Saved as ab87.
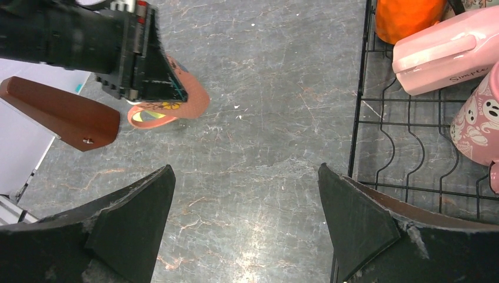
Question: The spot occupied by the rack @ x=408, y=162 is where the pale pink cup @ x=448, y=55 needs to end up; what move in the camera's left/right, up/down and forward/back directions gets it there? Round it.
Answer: 1 cm left, 12 cm down and 5 cm forward.

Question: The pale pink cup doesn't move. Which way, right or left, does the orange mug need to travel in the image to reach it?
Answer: Right.

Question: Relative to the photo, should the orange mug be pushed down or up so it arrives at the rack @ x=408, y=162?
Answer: Down.

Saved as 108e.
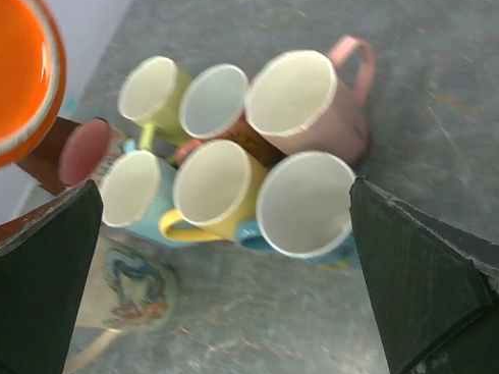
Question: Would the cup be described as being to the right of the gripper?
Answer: Yes.

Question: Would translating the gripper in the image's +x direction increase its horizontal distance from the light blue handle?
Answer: No.

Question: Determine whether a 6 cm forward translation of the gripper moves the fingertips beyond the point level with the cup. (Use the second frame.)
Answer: No.

